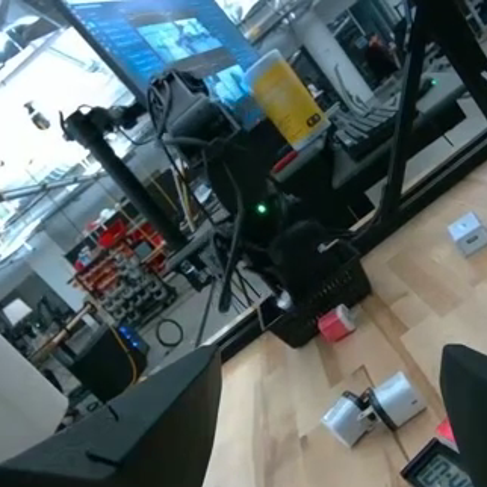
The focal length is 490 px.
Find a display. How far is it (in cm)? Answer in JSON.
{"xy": [151, 37], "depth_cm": 107.3}
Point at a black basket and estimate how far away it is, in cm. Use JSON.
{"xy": [347, 288], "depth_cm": 61.8}
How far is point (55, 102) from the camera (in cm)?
377.9
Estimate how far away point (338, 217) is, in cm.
107.6
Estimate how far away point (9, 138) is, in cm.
374.4
